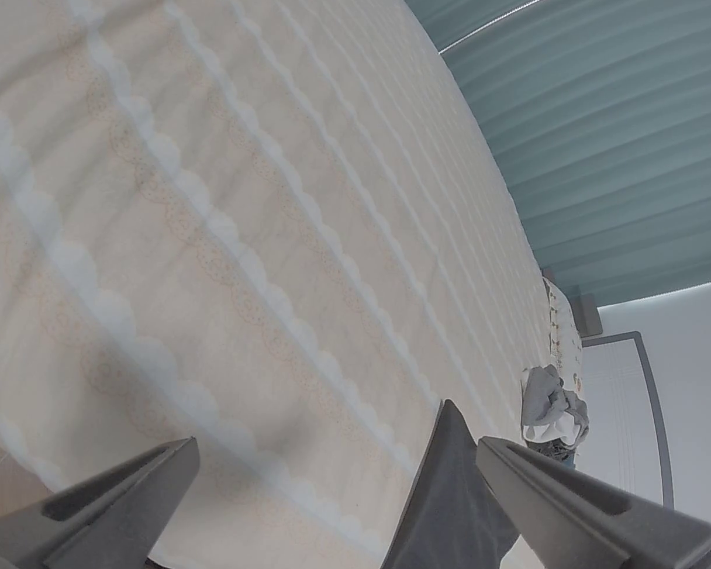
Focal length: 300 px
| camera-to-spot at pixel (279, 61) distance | 240 mm |
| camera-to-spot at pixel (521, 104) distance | 1266 mm |
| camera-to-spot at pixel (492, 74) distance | 1241 mm |
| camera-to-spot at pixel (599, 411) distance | 1085 mm |
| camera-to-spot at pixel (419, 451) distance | 260 mm |
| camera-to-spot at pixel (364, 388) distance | 223 mm |
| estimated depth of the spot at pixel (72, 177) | 103 mm |
